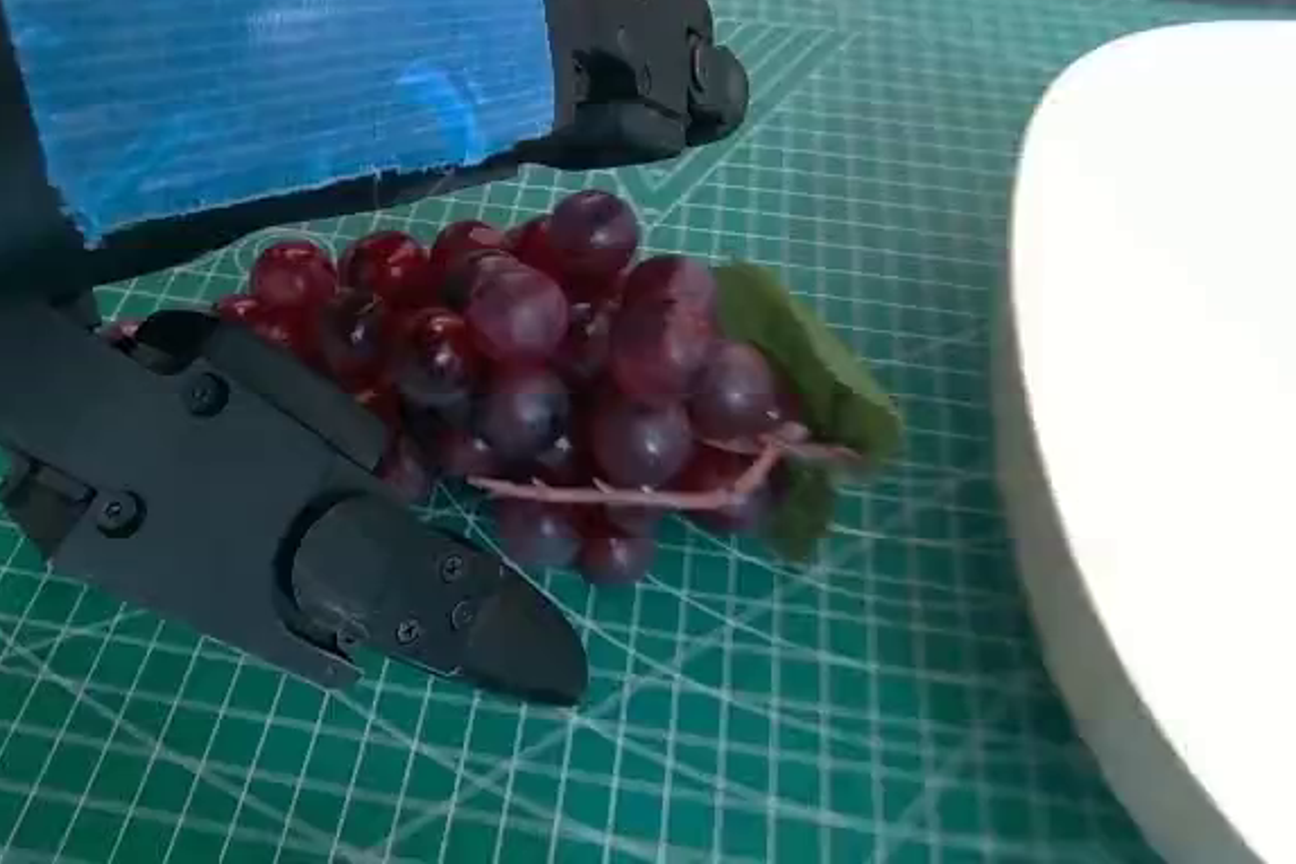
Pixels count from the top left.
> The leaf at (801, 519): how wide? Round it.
1cm.
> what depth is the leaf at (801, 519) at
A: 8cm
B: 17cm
B
